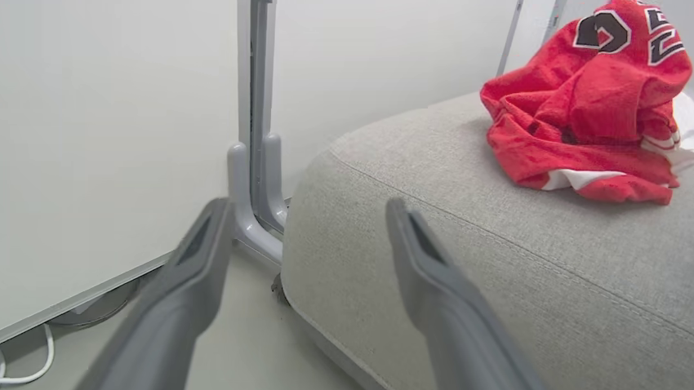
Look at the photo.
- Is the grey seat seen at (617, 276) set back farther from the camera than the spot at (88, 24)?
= Nope
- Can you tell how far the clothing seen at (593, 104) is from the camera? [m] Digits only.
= 0.341
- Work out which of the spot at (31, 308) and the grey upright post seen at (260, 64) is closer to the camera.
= spot at (31, 308)
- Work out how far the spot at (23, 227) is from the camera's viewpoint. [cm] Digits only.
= 47.0
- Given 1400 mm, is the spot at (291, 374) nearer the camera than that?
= Yep
